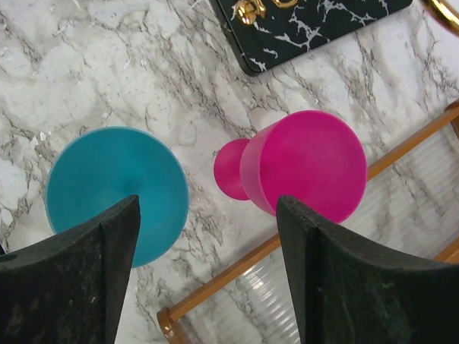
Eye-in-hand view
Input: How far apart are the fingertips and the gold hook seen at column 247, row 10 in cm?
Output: 27.8 cm
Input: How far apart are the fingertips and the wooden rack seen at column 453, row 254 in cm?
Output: 21.9 cm
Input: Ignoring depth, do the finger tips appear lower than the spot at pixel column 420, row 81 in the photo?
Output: yes
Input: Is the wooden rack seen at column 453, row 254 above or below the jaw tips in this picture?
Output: below
